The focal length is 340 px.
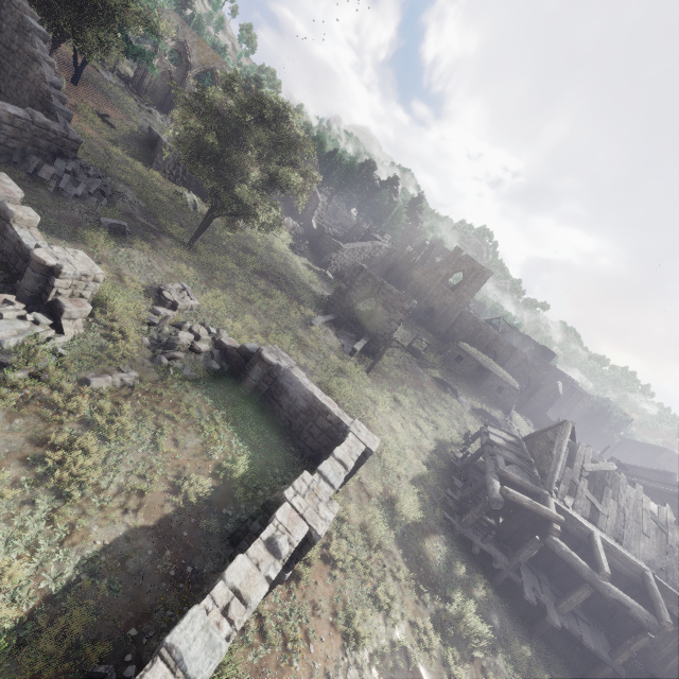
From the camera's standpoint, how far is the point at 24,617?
5.61m

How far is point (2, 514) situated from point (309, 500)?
5.93 meters

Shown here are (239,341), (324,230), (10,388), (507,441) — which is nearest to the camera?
(10,388)

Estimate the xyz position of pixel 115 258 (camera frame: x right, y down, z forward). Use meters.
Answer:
(-9.83, -3.55, 14.87)

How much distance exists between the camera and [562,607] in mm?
13828

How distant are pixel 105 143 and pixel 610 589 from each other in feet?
124

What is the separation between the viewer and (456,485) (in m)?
19.1

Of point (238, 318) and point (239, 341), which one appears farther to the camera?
point (238, 318)

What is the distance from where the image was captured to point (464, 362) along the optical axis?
126 feet

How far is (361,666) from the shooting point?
859cm

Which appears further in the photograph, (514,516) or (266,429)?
(514,516)

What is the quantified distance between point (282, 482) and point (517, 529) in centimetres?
1232

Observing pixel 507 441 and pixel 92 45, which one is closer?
pixel 507 441

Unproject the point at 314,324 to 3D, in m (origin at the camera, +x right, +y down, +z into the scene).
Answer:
(-1.66, -1.02, 22.59)

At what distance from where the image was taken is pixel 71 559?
21.4 feet

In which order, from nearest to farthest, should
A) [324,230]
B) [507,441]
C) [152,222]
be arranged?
[152,222] → [507,441] → [324,230]

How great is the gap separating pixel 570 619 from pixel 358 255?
36849 mm

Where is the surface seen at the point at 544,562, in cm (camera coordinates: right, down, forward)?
(968, 1054, 1602)

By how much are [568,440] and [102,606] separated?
2119 centimetres

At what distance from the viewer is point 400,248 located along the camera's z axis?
1822 inches

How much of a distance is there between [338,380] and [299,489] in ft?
36.3

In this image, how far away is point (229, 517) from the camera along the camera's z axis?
30.6 feet

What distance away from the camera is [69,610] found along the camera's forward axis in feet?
19.7
